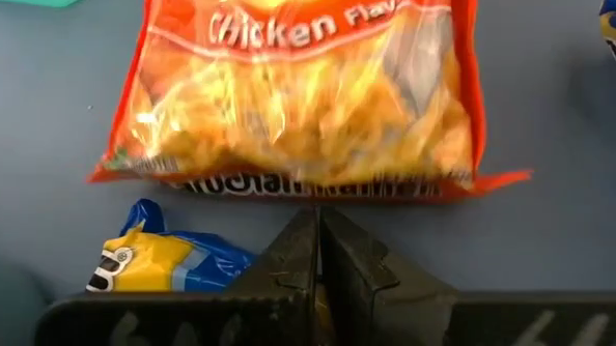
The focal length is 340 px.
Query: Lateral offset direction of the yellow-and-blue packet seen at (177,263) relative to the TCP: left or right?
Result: Confirmed: left.
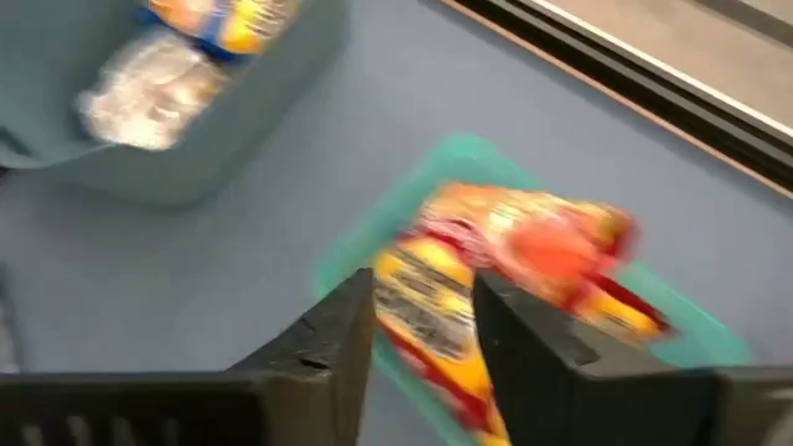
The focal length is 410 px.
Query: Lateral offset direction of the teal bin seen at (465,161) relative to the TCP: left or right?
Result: Confirmed: right.
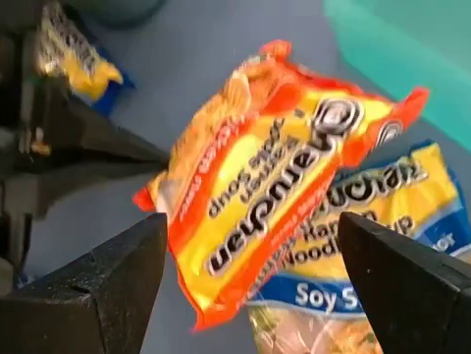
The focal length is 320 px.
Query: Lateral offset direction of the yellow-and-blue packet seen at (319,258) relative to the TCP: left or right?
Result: Confirmed: right.
